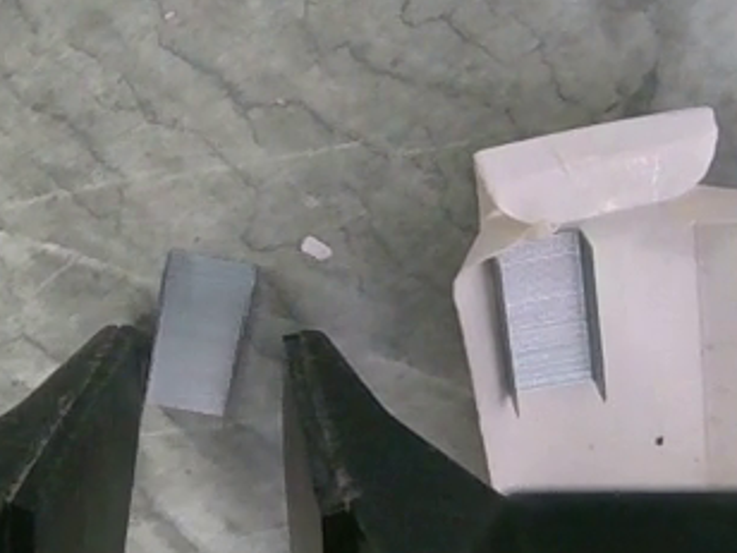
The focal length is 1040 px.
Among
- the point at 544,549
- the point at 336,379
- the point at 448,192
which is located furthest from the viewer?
the point at 448,192

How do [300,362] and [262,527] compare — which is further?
[262,527]

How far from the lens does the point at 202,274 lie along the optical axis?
147 mm

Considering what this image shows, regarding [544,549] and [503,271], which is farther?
[503,271]

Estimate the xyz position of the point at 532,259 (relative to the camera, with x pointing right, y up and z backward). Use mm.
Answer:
(22, 2, -146)

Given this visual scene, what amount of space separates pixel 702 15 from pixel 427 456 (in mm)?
72

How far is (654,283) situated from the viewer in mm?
148

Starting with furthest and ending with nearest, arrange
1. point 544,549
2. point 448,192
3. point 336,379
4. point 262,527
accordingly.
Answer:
point 262,527, point 448,192, point 336,379, point 544,549

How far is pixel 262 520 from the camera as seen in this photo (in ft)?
0.549

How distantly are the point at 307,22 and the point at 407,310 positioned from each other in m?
0.044

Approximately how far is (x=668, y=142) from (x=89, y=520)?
79 mm

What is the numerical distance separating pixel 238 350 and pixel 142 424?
2.0 cm

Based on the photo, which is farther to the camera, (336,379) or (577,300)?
(577,300)

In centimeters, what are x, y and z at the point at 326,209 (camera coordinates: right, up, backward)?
(-0.6, 0.9, -14.3)

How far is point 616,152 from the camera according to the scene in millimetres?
128

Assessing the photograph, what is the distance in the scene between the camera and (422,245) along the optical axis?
5.77 inches

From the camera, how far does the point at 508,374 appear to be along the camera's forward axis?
6.14 inches

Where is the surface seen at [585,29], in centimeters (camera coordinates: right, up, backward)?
(2.7, 3.1, -13.4)

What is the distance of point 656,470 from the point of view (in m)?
0.165

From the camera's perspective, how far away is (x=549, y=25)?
13.3cm

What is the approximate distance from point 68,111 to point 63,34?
1.0 cm

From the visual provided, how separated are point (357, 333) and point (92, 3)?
60mm

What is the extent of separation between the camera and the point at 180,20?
0.130 metres
